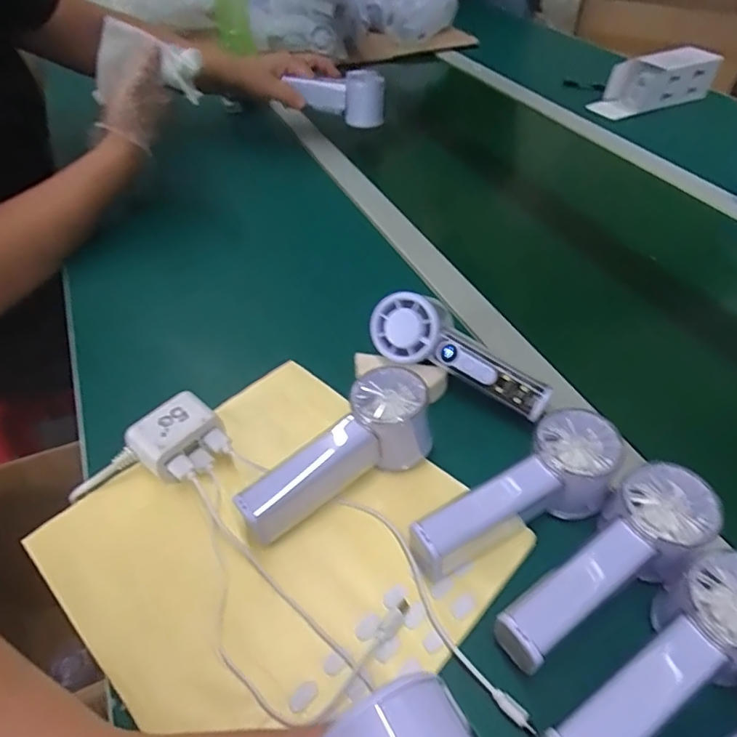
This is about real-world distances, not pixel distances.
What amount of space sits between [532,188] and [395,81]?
1118 millimetres

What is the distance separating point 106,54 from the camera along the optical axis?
57.3 cm

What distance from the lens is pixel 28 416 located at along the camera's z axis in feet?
2.90

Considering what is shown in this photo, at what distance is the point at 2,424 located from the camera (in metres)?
0.88

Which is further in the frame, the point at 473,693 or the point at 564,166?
the point at 564,166

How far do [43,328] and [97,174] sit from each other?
232 mm

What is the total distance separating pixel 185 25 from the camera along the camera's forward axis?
3.311ft

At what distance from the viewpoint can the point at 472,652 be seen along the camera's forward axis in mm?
311

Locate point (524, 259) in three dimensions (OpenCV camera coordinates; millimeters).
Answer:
(496, -348, 1685)

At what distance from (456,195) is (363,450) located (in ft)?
4.61

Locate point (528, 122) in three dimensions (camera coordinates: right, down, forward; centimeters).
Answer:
(54.9, -84.3, 181.6)

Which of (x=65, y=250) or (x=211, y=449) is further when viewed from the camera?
(x=65, y=250)

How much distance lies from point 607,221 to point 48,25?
4.301 ft

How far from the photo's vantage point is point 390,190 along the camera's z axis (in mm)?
1548

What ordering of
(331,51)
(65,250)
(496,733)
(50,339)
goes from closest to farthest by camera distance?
(496,733) < (65,250) < (50,339) < (331,51)

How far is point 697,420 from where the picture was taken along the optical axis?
60.8cm

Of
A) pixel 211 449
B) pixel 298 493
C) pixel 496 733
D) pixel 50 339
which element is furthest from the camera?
pixel 50 339

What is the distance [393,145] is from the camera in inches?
61.90

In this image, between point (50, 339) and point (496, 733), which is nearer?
point (496, 733)

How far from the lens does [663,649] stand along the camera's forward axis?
0.898 ft

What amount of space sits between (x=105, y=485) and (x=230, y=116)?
728mm

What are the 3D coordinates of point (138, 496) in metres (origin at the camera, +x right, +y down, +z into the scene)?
(-0.169, 0.094, 0.389)

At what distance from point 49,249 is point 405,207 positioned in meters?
1.16
